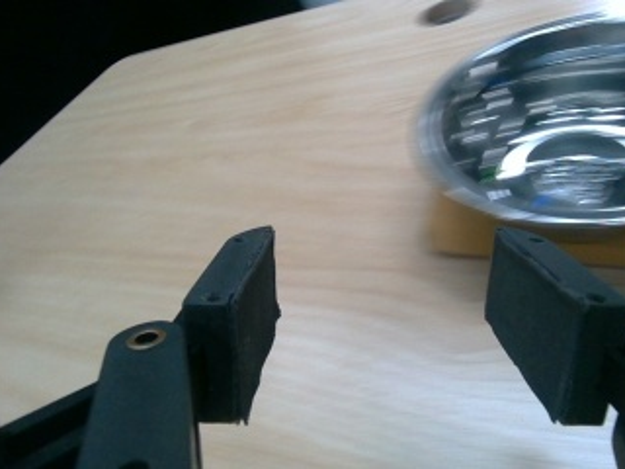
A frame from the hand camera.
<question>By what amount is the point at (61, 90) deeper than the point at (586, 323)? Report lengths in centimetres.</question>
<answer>That's about 104.7 cm.</answer>
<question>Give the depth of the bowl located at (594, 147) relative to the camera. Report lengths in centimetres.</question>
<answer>The depth is 19.2 cm.</answer>
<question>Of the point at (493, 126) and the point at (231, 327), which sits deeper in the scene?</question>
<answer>The point at (493, 126), I'd say.</answer>
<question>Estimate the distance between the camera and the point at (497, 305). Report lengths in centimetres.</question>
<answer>9.4 cm from the camera.</answer>
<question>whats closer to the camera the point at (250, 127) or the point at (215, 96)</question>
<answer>The point at (250, 127) is in front.</answer>
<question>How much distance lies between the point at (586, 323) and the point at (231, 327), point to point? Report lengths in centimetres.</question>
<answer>Straight line: 5.9 cm.</answer>
